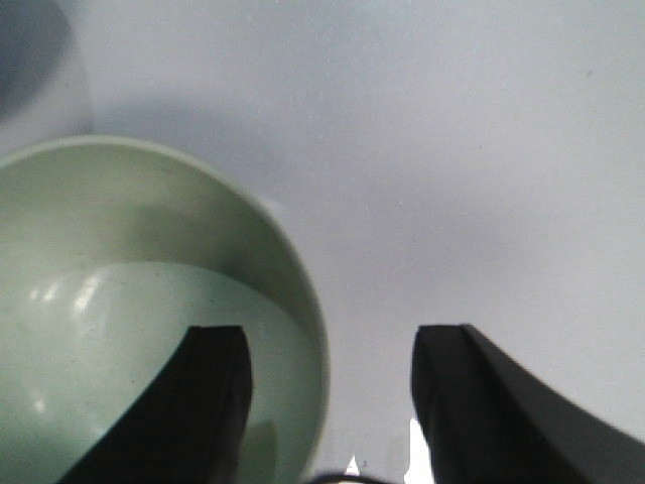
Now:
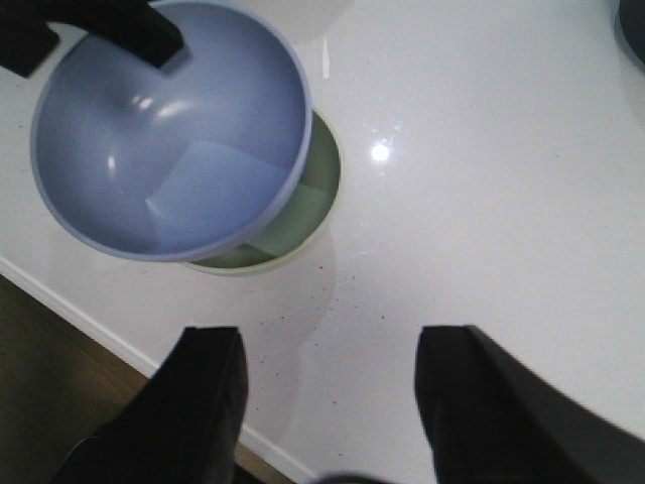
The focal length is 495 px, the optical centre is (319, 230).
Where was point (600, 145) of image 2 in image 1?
out of view
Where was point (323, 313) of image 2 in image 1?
out of view
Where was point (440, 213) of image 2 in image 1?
[522, 329]
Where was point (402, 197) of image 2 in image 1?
[445, 298]
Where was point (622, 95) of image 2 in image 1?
out of view
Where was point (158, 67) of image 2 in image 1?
out of view
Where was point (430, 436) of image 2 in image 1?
on the gripper
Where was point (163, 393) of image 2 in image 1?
on the gripper
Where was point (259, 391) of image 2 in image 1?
out of view
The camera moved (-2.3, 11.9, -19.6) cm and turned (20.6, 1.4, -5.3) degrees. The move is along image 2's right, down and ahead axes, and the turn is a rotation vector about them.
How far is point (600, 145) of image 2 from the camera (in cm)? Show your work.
Match in image 1: out of view, so can't triangulate
Depth by eye ≈ 37.5 cm
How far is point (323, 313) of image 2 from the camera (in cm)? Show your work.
Match in image 1: out of view, so can't triangulate
Depth by eye ≈ 33.1 cm
